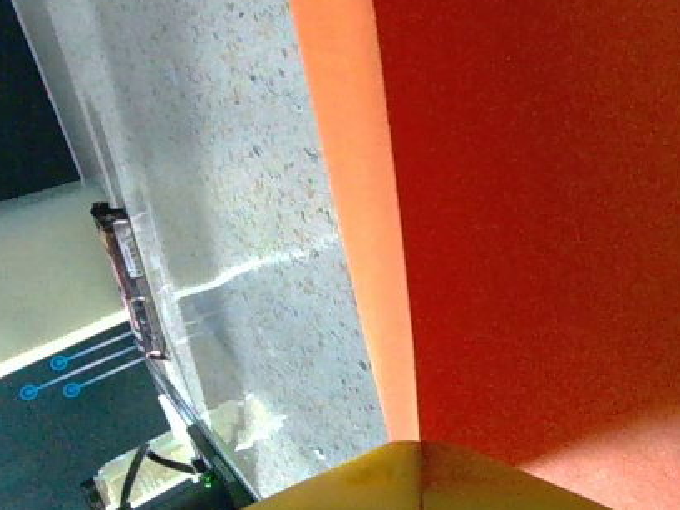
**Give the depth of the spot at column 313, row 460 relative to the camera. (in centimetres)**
About 29.4 centimetres from the camera.

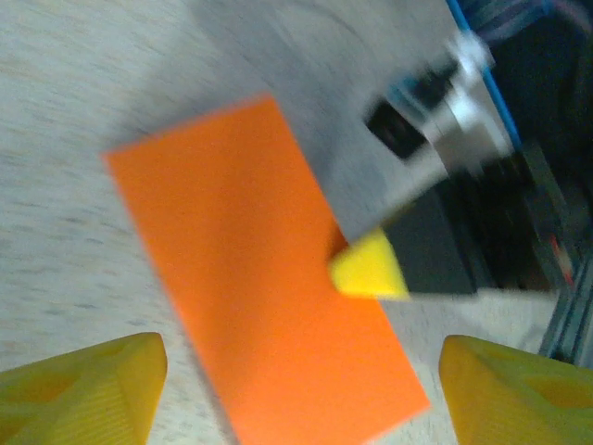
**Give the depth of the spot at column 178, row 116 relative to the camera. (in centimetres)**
About 21.0 centimetres from the camera.

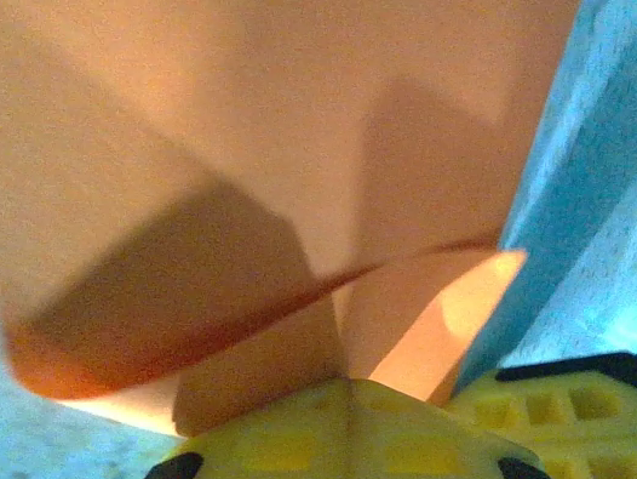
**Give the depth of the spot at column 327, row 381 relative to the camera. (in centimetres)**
About 8.8 centimetres from the camera.

